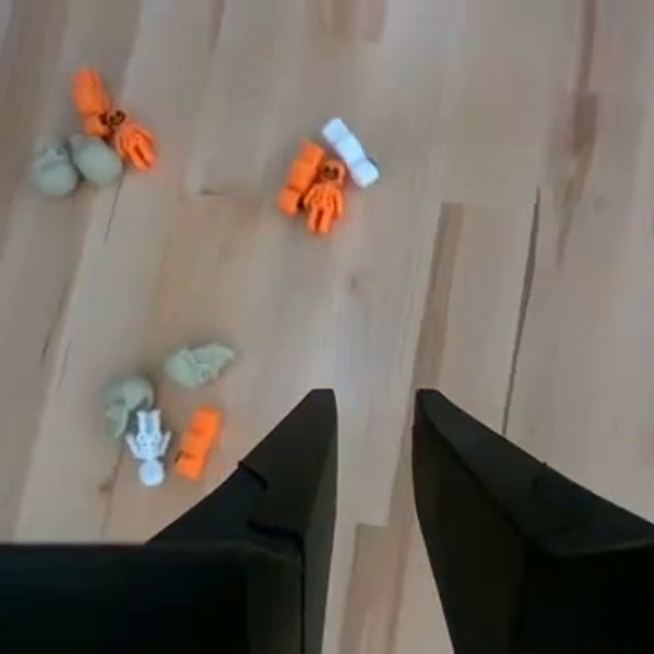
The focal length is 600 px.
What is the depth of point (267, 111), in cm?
30.4
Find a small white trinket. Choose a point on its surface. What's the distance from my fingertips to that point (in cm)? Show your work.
Where the fingertips would meet: at (387, 426), depth ~ 10.9 cm
Small white trinket: at (148, 442), depth ~ 27.5 cm
Ahead = object depth - fingertip depth = 27.5 - 10.9 = 16.6 cm
Right of the fingertips ~ -9.5 cm
Down from the fingertips ~ 3.6 cm
Distance = sqrt(ahead**2 + right**2 + down**2) = sqrt(16.6**2 + (-9.5)**2 + 3.6**2) = 19.5 cm
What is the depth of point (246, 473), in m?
0.074
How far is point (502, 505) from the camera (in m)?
0.067
